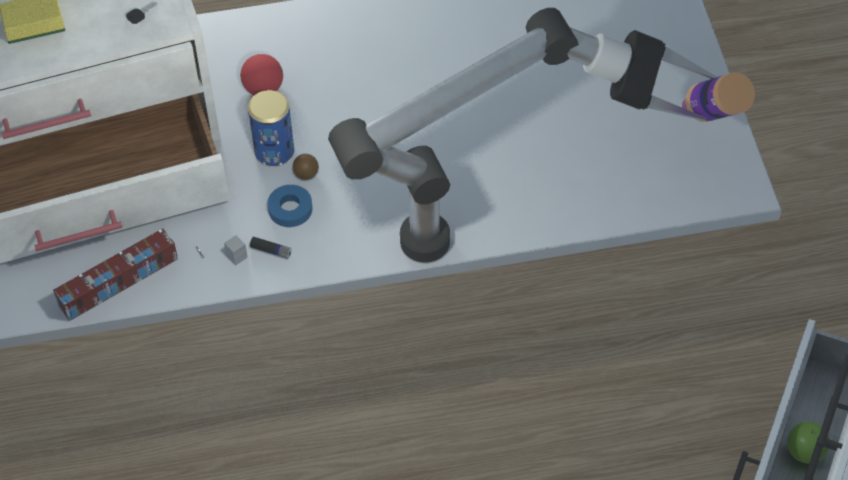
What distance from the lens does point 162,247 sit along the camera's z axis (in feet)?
9.230

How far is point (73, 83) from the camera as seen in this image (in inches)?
108.55

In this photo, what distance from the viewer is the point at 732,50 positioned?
388.6cm

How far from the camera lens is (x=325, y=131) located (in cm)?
300.0

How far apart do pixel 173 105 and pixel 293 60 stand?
24.3 cm

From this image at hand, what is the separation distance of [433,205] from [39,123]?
2.015 ft

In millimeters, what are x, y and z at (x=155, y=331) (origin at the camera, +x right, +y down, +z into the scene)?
(-519, 177, 3498)

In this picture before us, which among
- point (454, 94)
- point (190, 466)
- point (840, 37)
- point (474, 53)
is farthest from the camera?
point (840, 37)

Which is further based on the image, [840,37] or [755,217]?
[840,37]

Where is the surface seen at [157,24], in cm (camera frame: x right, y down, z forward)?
(-41.0, -33.2, 278.5)

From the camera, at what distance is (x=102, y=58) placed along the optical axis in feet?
9.030

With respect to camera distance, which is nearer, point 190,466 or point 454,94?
point 454,94

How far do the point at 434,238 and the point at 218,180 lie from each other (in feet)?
1.160

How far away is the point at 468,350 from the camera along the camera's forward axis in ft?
11.362

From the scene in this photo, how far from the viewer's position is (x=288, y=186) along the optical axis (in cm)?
291.2

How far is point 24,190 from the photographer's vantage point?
2.918m

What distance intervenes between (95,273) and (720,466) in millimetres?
1229

